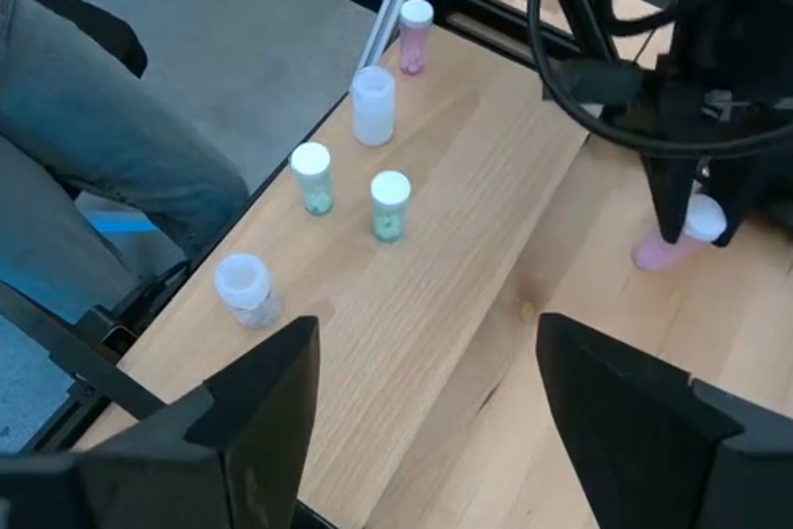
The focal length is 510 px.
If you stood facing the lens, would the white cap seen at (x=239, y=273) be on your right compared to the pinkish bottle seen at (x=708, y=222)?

yes

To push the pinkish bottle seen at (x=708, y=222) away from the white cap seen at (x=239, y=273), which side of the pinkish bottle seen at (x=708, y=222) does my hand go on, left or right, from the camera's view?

left

